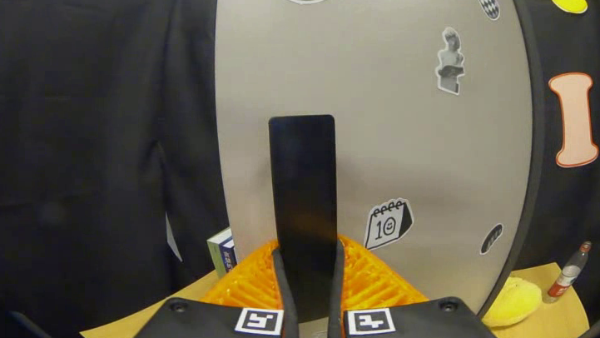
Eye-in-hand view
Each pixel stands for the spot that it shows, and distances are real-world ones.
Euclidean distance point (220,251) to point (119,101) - 69.9 centimetres
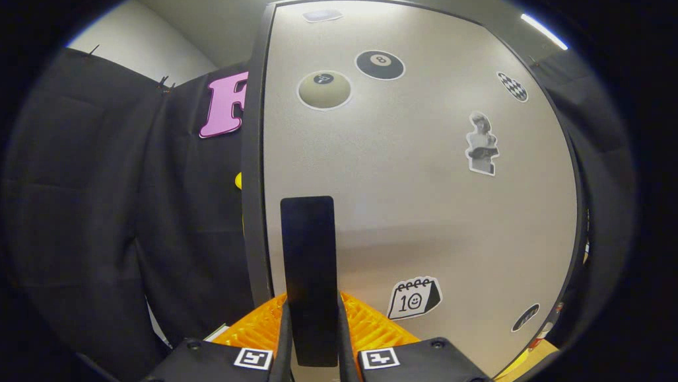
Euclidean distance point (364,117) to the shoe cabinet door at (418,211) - 8.4 centimetres
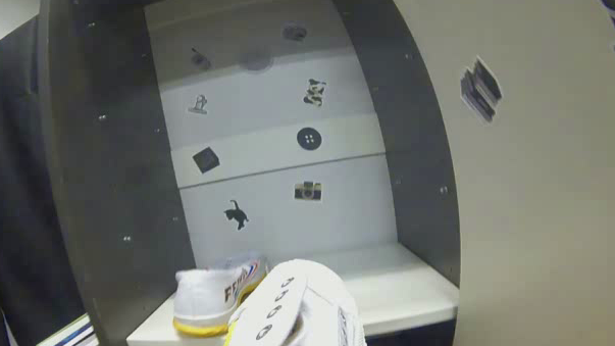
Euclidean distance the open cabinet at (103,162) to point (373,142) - 38.8 centimetres
